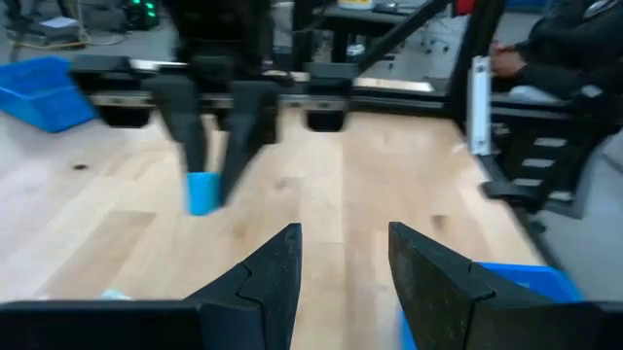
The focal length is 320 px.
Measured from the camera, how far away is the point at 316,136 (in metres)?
0.450

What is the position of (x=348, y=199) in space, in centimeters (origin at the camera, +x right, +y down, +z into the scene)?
(3.8, 2.3, 34.2)

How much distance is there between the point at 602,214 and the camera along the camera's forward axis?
60.93 inches

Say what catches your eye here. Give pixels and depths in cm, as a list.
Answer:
- seated person (565, 48): 90.9 cm

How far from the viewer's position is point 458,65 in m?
0.479

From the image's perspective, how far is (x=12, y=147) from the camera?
0.385 m

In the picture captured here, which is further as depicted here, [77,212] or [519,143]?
[519,143]

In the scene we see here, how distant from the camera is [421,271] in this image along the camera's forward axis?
0.260 ft

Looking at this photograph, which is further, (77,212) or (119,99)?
(77,212)

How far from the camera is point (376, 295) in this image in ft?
0.820

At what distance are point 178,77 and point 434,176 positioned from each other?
1.019 feet

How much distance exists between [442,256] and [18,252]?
337mm

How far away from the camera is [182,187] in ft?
1.130

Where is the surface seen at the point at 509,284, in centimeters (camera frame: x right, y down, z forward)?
(4.0, 2.2, 6.4)

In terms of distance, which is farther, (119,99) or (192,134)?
(119,99)

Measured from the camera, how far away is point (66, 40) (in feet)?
10.979

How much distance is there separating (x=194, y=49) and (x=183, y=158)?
0.236 feet

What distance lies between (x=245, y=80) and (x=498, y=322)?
18.4 cm
